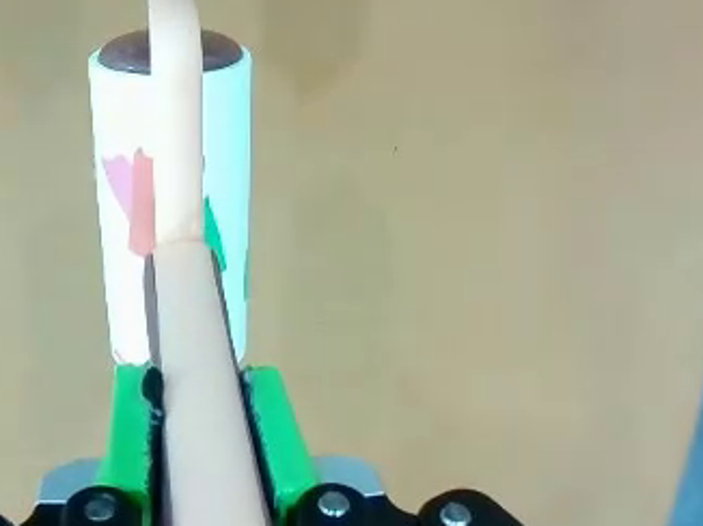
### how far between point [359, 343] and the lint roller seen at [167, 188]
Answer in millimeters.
259 millimeters

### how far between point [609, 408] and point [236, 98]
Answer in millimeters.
340 millimeters

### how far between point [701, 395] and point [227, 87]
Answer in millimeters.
380 millimeters

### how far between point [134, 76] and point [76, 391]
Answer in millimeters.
312 millimeters

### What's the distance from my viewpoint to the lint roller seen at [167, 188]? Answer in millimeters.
183 millimeters

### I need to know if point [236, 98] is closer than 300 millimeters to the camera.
yes

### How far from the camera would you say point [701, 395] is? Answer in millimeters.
448 millimeters

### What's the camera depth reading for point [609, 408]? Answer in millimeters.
450 millimeters

